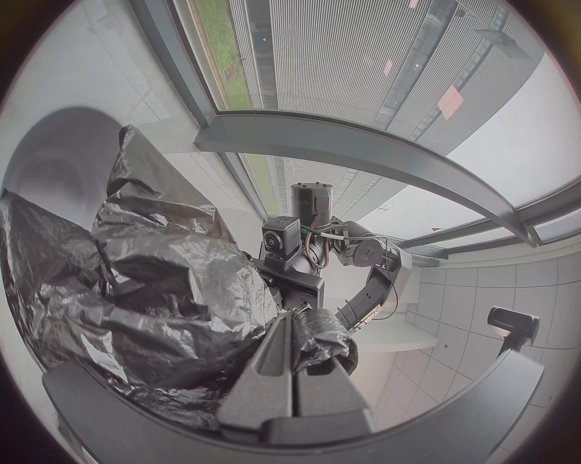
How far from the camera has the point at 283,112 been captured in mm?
503

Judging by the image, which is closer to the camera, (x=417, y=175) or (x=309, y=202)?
(x=309, y=202)

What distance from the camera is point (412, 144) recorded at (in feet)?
1.597

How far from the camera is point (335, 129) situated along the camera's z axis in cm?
49.6

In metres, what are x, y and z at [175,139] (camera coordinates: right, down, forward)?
(-0.391, -0.320, 0.409)

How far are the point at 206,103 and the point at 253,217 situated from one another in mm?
1132

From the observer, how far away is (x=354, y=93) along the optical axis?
381 millimetres

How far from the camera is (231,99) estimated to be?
1.516 feet

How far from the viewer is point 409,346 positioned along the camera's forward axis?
4.994 ft

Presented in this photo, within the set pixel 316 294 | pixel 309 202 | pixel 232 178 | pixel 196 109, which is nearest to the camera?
pixel 316 294

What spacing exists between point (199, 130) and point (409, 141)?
33.49 inches

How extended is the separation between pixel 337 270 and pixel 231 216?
1.992 metres

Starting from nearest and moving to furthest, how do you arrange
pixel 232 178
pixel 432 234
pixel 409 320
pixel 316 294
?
pixel 316 294, pixel 232 178, pixel 432 234, pixel 409 320

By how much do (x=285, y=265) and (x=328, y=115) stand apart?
0.600m

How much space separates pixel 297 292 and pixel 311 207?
10.4cm

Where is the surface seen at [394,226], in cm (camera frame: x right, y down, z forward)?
(114.5, -7.3, 153.2)

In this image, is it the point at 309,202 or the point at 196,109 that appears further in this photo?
the point at 196,109

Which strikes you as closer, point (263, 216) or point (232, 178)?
point (232, 178)

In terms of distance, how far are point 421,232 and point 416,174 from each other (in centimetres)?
148.2

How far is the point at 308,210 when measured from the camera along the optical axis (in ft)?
0.654

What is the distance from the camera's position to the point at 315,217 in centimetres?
19.8

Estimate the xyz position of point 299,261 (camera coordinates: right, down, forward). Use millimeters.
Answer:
(11, 33, 179)

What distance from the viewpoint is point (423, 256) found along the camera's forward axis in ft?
6.644
